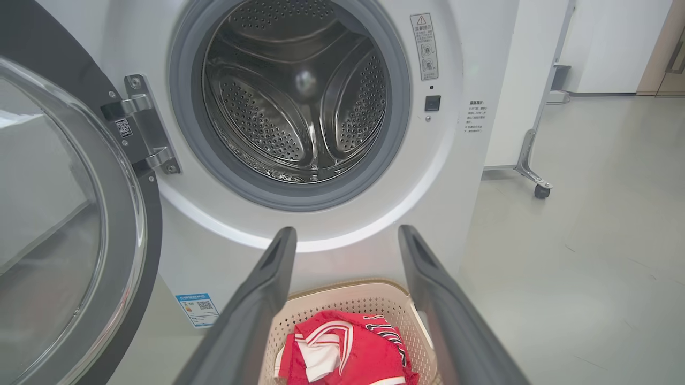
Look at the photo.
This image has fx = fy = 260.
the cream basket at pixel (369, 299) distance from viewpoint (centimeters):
54.9
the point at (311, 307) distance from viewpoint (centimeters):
53.0
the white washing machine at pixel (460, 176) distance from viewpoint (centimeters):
43.4
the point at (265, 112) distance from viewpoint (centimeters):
41.7
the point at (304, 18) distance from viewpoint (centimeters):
33.7
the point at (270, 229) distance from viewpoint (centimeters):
47.2
